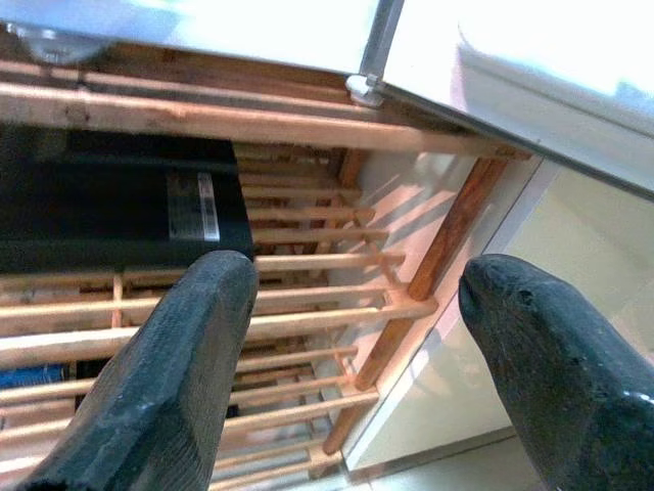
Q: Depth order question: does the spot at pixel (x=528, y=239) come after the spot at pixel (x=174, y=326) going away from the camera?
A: yes
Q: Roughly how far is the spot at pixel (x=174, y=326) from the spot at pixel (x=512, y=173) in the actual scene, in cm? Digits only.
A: 33.4
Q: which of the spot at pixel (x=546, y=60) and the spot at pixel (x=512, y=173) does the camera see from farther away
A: spot at pixel (x=512, y=173)
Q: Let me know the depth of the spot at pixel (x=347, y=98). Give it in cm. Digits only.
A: 30.0
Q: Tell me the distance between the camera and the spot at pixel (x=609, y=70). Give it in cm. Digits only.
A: 16.0
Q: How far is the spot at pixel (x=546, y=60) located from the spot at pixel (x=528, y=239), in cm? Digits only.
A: 22.8
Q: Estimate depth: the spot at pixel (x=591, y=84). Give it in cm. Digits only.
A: 16.8
